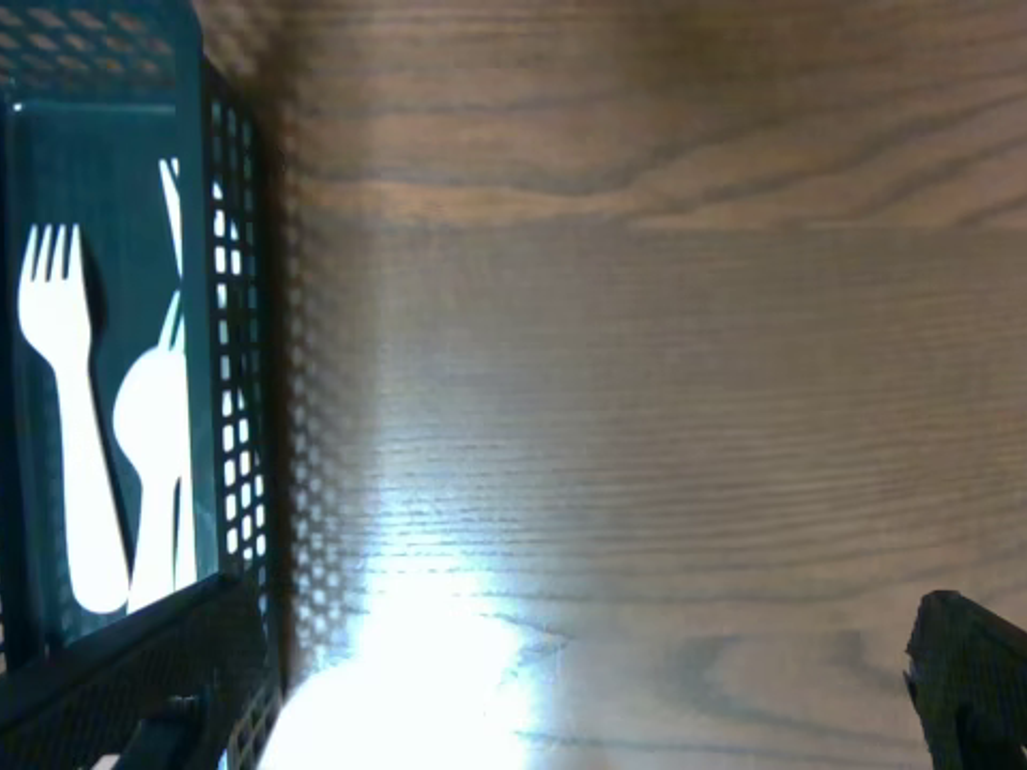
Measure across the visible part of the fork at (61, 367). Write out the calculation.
True size ≈ 15.8 cm
Edges: (43, 231), (96, 612)
Apparent size = √((96 − 43)² + (612 − 231)²) = 385 px
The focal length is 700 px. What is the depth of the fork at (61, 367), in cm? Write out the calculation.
Distance from the camera = focal length × true size ÷ apparent size = 700 × 15.8 ÷ 385 = 28.7 cm
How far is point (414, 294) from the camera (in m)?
0.291
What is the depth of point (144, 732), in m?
0.074
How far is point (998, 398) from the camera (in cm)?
30.9
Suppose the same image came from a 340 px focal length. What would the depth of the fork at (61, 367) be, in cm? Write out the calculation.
Distance from the camera = focal length × true size ÷ apparent size = 340 × 15.8 ÷ 385 = 14.0 cm
